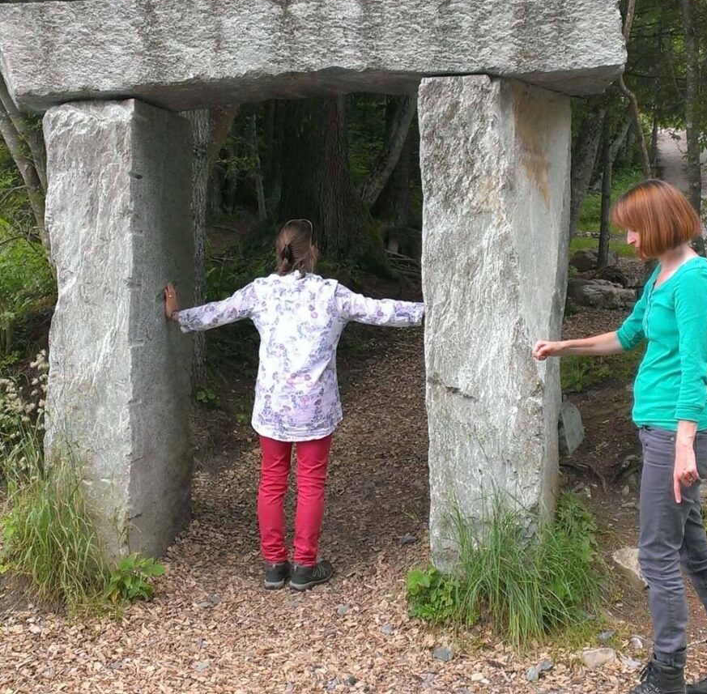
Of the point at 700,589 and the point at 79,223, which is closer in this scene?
the point at 700,589

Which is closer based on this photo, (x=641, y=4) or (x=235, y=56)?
(x=235, y=56)

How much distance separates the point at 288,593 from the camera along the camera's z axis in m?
4.30

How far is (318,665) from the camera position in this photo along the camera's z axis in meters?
3.68

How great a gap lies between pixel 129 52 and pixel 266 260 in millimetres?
4344

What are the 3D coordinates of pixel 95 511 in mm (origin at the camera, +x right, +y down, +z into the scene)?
(-1198, 762, 4181)

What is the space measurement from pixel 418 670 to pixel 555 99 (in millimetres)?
2525

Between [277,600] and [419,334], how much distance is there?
4.83m

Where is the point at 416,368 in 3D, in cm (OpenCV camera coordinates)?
(55, 18, 781)

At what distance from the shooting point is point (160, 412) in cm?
443

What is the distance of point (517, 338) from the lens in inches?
147

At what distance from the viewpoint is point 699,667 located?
346 centimetres

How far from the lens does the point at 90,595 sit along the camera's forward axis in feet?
13.5

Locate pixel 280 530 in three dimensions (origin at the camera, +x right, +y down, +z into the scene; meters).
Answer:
(-0.35, 0.89, 4.32)

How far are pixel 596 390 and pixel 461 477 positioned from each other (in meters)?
2.39

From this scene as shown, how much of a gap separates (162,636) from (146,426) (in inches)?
38.1

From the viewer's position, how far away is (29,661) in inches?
148

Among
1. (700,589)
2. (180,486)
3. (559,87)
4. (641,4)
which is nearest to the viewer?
(700,589)

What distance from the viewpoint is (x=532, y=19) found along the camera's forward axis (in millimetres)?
3451

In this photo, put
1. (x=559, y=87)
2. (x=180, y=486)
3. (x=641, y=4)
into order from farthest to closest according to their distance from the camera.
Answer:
(x=641, y=4)
(x=180, y=486)
(x=559, y=87)

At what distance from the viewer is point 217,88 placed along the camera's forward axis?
393cm

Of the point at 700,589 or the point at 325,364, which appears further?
the point at 325,364

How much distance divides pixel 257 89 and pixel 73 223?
1.04m
